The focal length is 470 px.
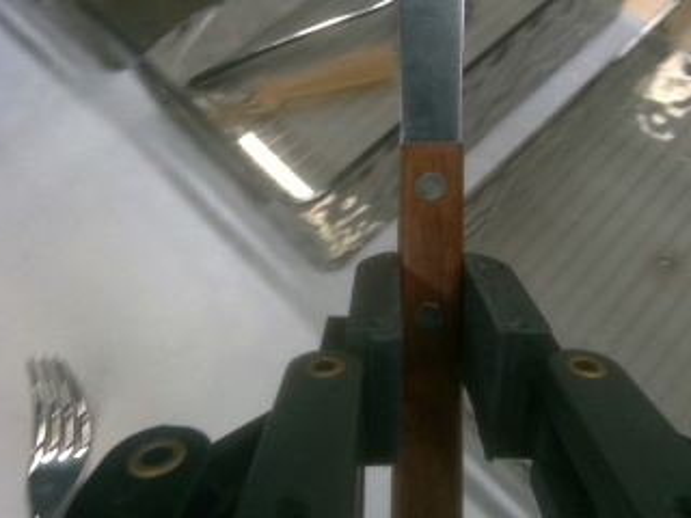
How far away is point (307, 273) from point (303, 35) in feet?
0.512

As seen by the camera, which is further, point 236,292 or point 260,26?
point 260,26

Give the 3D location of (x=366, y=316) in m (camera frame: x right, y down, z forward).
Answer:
(0.003, 0.009, 0.075)

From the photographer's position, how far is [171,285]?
24.2cm

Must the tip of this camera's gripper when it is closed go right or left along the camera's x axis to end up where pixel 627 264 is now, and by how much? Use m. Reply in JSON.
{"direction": "right", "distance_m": 0.123}

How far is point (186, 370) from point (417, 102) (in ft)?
0.605

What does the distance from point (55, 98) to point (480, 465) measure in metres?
0.309

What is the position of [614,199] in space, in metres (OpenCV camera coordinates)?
(0.144, -0.032, 0.238)

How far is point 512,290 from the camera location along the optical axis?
0.079 metres

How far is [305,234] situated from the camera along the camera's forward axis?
19.9cm

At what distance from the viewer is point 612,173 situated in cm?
24.4

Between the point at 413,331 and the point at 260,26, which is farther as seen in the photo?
the point at 260,26

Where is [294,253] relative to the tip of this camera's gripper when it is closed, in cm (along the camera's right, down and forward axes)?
(-4.4, -0.9, 13.2)

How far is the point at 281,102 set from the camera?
0.271 meters

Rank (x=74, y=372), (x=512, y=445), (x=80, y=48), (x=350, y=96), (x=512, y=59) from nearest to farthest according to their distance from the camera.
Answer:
1. (x=512, y=445)
2. (x=512, y=59)
3. (x=74, y=372)
4. (x=350, y=96)
5. (x=80, y=48)

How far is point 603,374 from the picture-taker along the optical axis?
6.3 cm

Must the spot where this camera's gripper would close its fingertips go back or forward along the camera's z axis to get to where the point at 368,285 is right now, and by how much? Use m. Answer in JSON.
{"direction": "back", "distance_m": 0.027}

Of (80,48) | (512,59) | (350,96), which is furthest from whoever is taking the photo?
(80,48)

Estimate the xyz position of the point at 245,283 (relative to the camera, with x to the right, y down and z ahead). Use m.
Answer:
(-0.049, 0.012, 0.240)

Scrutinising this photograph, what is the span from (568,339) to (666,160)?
0.121m

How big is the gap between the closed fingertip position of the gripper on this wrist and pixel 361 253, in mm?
130

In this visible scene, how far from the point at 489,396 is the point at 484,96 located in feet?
0.585

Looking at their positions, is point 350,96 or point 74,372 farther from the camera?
point 350,96

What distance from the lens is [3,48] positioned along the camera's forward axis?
30.9cm

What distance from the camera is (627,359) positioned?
209mm

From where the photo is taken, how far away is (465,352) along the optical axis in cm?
8.5

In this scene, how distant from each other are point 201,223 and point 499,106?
0.555ft
